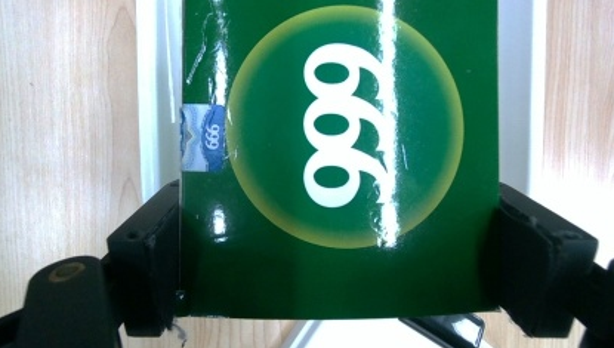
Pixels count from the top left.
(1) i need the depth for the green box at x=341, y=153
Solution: about 7.7 cm
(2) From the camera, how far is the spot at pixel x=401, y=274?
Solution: about 7.9 cm
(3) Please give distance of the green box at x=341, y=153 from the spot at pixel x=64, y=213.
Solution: about 25.0 cm
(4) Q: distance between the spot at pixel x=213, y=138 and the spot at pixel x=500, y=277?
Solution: about 7.9 cm
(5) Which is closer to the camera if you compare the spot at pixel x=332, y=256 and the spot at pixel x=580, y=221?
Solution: the spot at pixel x=332, y=256
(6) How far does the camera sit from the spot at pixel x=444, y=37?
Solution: about 7.6 cm
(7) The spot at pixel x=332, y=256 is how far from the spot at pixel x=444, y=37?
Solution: about 5.9 cm
